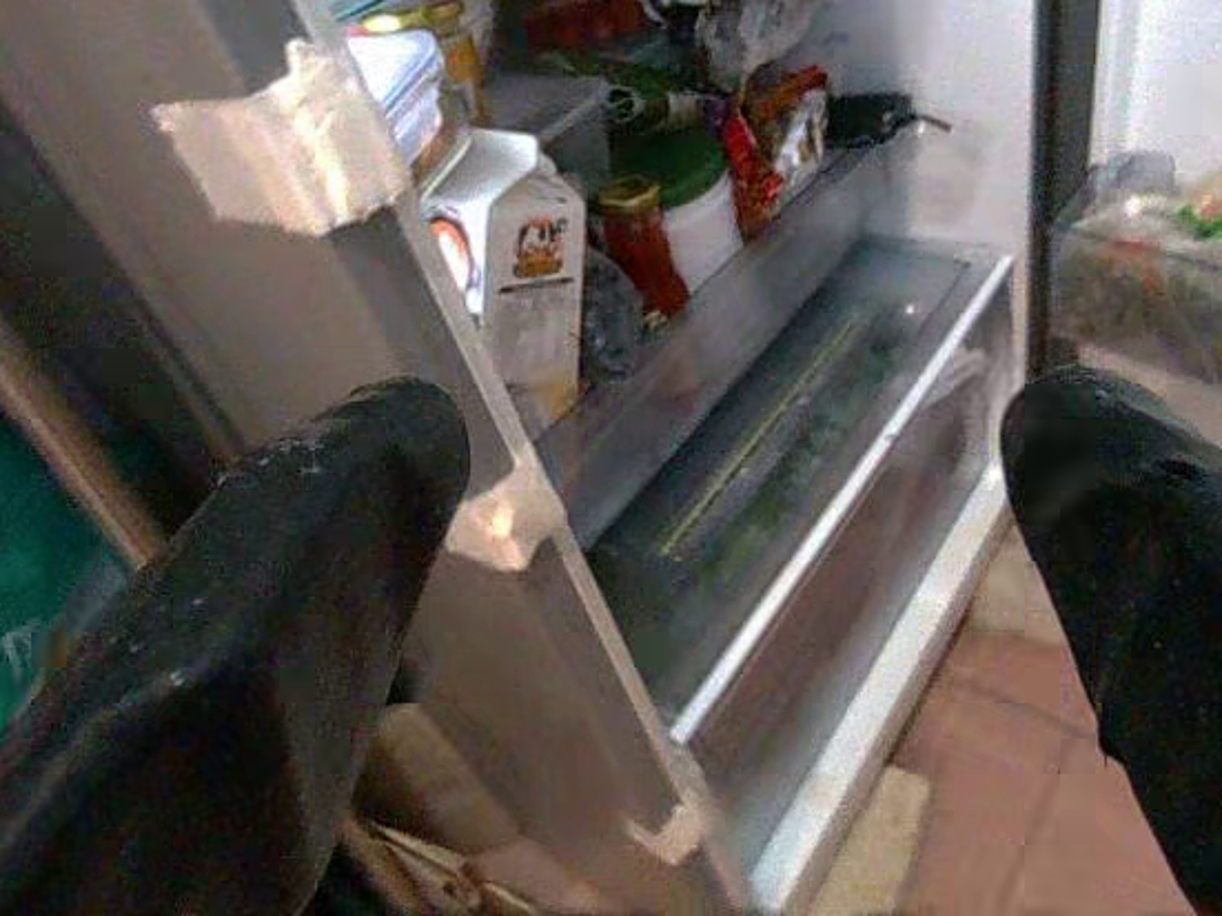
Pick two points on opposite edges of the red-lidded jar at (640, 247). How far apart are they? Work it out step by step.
Real size ≈ 9.3 cm
Endpoints: (621, 178), (658, 311)
Size in pixels = sqrt((658 - 621)^2 + (311 - 178)^2) = 138 px
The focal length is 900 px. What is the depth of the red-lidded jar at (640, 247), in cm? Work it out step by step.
Distance from the camera = focal length * real size / size in pixels = 900 * 9.3 / 138 = 60.7 cm
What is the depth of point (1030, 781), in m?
0.809
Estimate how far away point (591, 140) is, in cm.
59.7
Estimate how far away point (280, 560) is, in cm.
6.3
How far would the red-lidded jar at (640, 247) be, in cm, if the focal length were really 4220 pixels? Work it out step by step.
Distance from the camera = focal length * real size / size in pixels = 4220 * 9.3 / 138 = 284.4 cm
